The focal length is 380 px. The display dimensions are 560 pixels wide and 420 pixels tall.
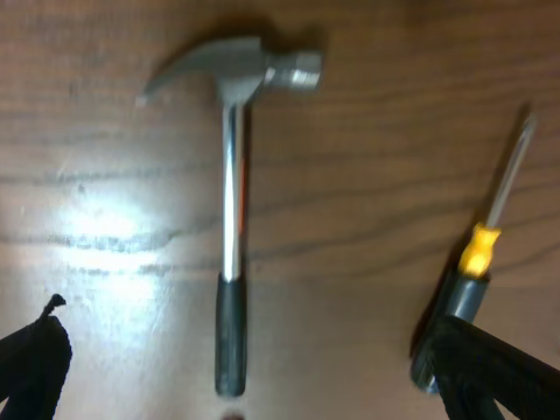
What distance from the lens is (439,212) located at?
0.185 m

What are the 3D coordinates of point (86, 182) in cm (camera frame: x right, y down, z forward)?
(-8.4, -1.2, 15.6)

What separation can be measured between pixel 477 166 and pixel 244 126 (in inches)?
4.18

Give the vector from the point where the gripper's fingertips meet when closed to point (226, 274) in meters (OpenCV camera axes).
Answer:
(-0.017, -0.004, 0.084)

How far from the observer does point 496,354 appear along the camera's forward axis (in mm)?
77

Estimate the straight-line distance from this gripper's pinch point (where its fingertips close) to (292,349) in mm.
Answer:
126

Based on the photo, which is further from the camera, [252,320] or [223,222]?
[252,320]

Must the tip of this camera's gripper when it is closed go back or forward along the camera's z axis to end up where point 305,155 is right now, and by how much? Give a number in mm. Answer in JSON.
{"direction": "forward", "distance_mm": 70}

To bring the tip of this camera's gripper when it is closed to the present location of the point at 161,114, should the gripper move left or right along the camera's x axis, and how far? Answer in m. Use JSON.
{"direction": "left", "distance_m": 0.039}

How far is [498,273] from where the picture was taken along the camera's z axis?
20.5cm

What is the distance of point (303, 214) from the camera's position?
0.176 metres

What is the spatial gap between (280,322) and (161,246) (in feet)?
0.248

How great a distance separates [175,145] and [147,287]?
0.246 feet

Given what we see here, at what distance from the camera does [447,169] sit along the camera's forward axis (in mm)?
176

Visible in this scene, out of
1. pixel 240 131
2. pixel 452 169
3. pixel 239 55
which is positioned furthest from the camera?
pixel 452 169

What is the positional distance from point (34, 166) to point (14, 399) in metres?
0.104

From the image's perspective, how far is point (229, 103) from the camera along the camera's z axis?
0.449 feet

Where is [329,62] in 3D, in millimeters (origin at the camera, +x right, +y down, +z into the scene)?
(19, -57, 149)

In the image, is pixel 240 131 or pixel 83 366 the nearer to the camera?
pixel 240 131

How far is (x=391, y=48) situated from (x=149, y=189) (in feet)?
0.374

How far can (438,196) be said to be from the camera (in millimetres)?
181

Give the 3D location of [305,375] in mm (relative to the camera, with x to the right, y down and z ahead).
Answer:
(14, 96, 222)

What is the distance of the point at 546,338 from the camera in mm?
230

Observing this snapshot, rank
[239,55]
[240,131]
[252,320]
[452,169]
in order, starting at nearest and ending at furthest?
[239,55]
[240,131]
[452,169]
[252,320]

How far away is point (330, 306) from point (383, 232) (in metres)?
0.048

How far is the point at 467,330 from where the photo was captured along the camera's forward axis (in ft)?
0.286

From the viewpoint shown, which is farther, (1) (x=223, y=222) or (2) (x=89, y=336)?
(2) (x=89, y=336)
